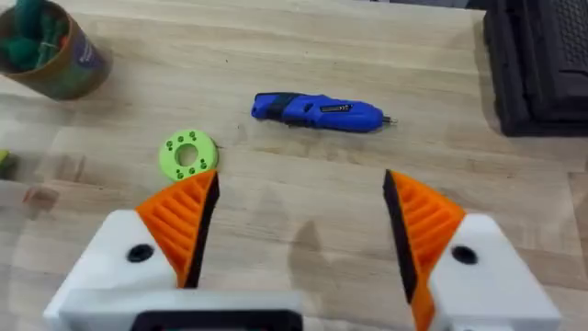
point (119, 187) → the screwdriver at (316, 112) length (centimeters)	33.5
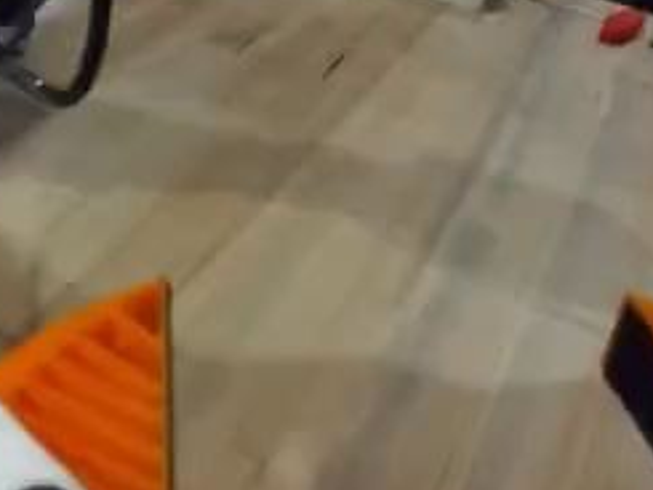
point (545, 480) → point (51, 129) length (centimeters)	31.6
